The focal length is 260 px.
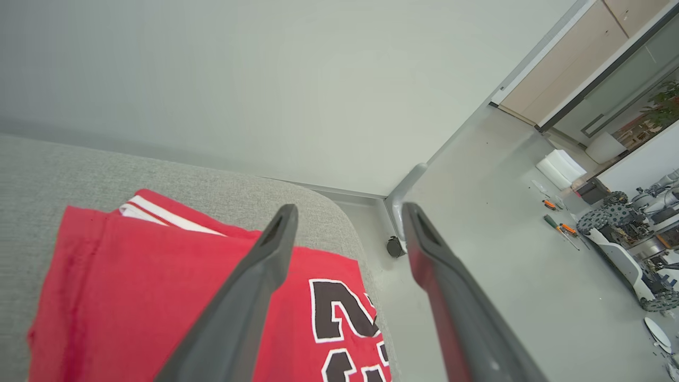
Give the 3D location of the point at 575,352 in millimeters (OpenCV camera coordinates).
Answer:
(966, 666, 1014)

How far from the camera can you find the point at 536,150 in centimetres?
282.7

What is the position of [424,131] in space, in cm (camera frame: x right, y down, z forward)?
(22.0, -14.8, 67.5)

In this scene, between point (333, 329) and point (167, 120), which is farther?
point (167, 120)

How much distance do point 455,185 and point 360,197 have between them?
868 mm

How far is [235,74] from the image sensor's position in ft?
1.52

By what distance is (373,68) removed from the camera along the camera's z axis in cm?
51.2

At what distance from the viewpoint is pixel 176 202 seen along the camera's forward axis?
0.20 m

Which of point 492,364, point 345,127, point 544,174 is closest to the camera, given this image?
point 492,364

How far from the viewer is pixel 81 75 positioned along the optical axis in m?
0.41

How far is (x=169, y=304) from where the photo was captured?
0.448 feet

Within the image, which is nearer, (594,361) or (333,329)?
(333,329)

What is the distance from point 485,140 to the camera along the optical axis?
223.5 cm

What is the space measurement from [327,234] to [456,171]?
1534 mm

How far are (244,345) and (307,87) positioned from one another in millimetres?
511

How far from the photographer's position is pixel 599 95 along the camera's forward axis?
3.36 m

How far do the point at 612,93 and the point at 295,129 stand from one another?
475.3cm
